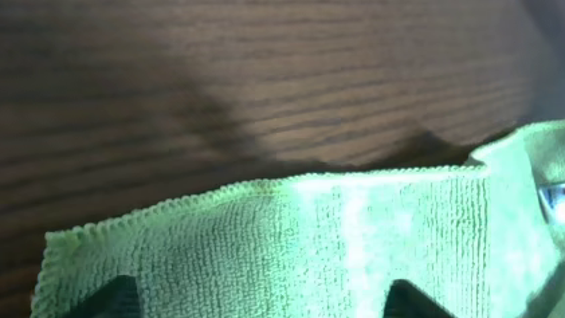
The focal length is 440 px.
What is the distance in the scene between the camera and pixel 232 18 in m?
0.14

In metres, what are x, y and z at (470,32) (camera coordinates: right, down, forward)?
(0.101, -0.068, 0.237)

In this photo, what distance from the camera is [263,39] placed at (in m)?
0.15

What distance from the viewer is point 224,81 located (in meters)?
0.14

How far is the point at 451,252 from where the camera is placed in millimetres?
178

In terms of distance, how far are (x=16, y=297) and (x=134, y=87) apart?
0.190ft

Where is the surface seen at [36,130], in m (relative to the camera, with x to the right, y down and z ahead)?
(-0.058, -0.007, 0.100)

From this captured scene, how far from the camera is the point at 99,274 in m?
0.10

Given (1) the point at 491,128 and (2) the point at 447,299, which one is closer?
(2) the point at 447,299

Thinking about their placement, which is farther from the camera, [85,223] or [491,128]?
[491,128]

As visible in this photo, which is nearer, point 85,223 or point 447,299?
point 85,223

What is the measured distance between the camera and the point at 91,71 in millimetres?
110

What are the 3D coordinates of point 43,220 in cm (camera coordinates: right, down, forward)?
(-5.5, 1.4, 9.8)

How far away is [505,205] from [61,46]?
203 mm

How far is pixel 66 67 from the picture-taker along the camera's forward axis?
0.11 m

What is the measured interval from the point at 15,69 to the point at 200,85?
4.9cm

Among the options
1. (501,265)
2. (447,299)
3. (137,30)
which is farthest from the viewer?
(501,265)

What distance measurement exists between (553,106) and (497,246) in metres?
0.14

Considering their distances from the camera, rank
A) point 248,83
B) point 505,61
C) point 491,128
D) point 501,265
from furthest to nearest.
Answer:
point 505,61 > point 491,128 > point 501,265 > point 248,83

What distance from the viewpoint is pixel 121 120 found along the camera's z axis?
113 mm

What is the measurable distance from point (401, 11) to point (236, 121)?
110 millimetres

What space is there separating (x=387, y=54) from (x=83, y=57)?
0.13 meters

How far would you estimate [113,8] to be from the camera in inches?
4.56
